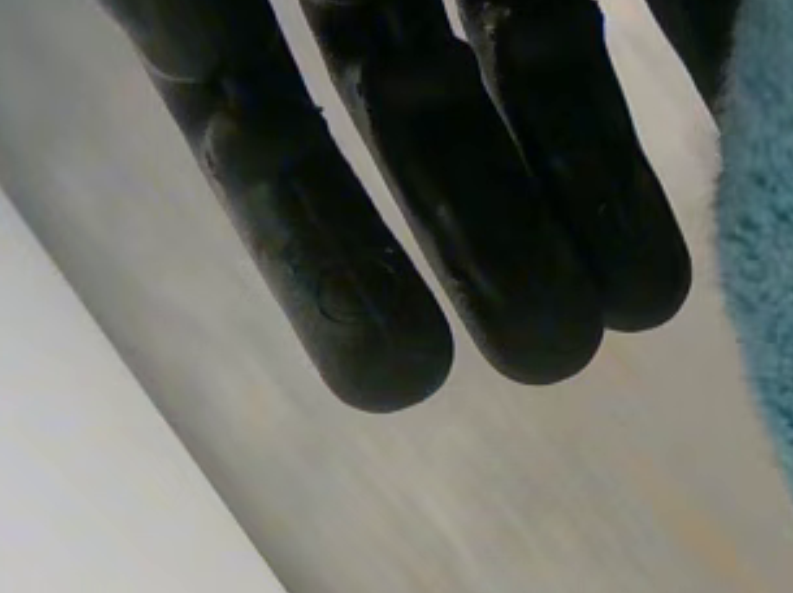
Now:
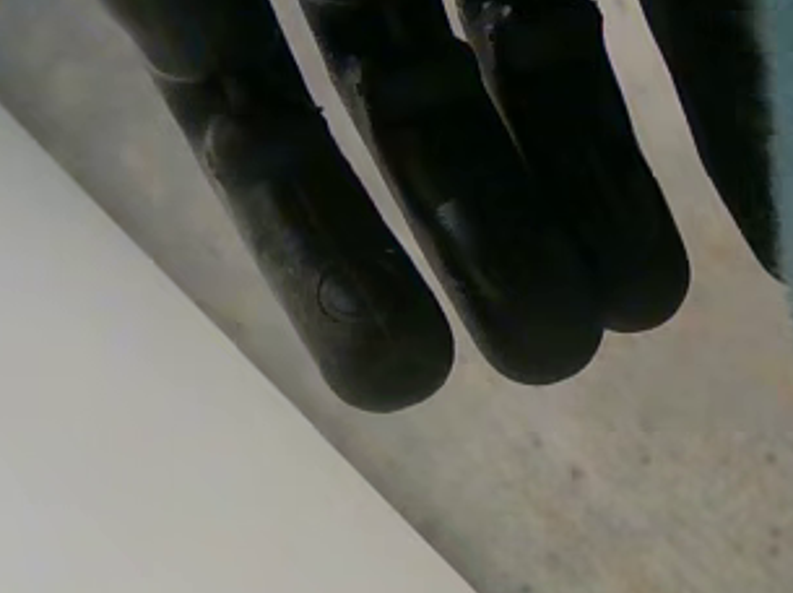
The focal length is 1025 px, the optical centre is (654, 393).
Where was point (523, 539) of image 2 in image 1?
[348, 553]
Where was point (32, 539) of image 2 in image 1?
out of view
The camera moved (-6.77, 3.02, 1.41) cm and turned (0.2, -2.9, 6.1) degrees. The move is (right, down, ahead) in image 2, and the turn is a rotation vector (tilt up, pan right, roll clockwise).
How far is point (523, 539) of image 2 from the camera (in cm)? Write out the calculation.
Match in image 1: (348, 553)
Lens distortion: small
Corrected for the turn = (348, 553) rotated by (-0.2, 2.9, -6.1) degrees = (422, 583)
Disparity in x = 422 - 523 = -101 px
Pixels from centre = 422 - 654 = -232 px
Depth = (focal length * move right - pixels from centre * move ahead) / disparity = (1025 * (-6.77) - (-232) * 1.41) / (-101) = (-6939.25 - (-327.12)) / (-101) = -6612.13 / (-101) = 65.5 cm
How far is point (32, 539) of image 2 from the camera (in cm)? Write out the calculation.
Match in image 1: out of view, so can't triangulate
Estimated depth ~ 44.4 cm
